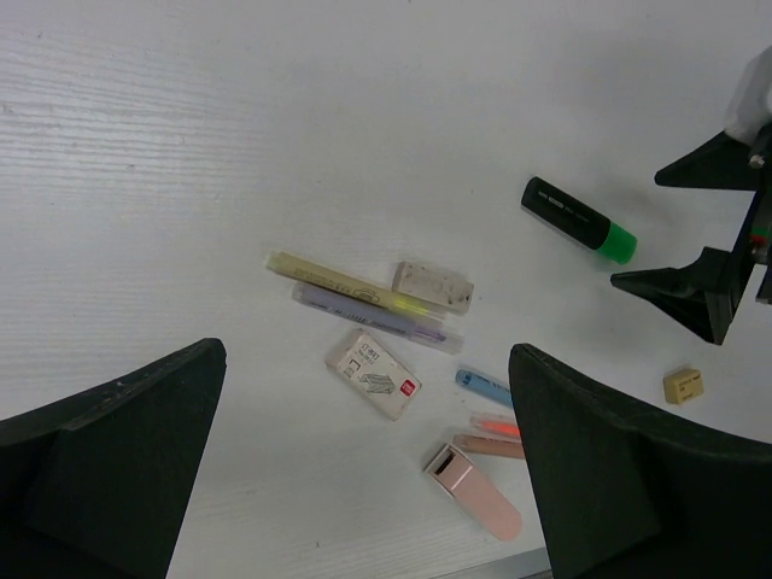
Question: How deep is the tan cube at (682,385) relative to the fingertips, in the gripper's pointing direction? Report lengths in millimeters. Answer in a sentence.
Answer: Depth-wise, along the approach, the tan cube at (682,385) lies in front of the fingers by 114 millimeters.

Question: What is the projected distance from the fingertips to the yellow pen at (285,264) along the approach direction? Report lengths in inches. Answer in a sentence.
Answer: Moving straight along its axis, the tool tip reaches the level of the yellow pen at (285,264) after 4.2 inches.

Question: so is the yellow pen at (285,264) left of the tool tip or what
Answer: Yep.

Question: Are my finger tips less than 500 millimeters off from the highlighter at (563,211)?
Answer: Yep.

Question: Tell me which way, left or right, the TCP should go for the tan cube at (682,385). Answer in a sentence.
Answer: Compared with the jaws, the tan cube at (682,385) is off to the right.

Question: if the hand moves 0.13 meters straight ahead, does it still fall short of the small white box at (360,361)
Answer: Nope.

